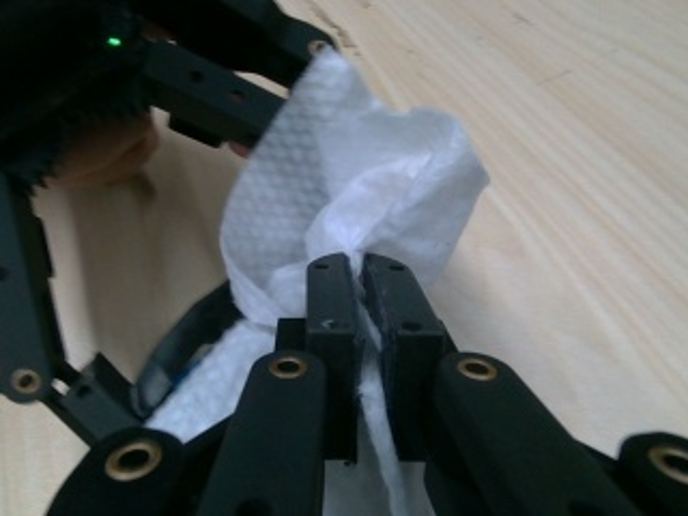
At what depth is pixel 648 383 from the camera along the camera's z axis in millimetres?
135

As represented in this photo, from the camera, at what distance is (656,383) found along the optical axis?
13.5 centimetres

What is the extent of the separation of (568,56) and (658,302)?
124 millimetres

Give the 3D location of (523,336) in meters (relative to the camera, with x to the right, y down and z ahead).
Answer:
(0.053, 0.023, 0.144)

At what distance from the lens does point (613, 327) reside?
0.145 meters

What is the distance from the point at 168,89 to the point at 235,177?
81mm

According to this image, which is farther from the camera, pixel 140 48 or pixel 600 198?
pixel 600 198

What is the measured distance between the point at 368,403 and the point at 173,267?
0.109m

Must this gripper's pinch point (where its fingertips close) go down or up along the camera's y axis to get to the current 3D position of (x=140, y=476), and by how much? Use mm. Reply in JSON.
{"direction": "down", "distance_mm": 18}

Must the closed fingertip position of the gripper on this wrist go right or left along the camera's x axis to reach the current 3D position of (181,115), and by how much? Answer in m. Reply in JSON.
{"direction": "left", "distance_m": 0.040}

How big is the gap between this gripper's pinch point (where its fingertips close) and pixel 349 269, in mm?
22

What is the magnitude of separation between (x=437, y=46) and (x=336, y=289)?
18.4 cm

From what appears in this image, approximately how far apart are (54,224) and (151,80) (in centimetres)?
10.5

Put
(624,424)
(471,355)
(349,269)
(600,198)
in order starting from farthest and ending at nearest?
1. (600,198)
2. (624,424)
3. (349,269)
4. (471,355)

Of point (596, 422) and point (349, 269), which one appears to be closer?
point (349, 269)

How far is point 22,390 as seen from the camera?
0.093 metres

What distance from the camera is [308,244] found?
0.102 metres

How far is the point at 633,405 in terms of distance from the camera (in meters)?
0.132

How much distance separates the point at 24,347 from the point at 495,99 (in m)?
0.192

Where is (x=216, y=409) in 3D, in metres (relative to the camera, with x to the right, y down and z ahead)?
(-0.024, 0.028, 0.084)

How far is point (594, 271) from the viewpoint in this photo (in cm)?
15.5

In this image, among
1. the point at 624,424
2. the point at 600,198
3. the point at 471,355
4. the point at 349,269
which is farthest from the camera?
the point at 600,198

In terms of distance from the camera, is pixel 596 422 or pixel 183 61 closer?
pixel 183 61

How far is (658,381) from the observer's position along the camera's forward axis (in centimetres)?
13.5

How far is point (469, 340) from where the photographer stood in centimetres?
14.4

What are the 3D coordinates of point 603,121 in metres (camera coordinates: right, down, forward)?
(0.102, -0.054, 0.193)

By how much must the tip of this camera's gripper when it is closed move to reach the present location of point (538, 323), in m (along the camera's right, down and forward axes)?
(0.059, 0.013, 0.034)
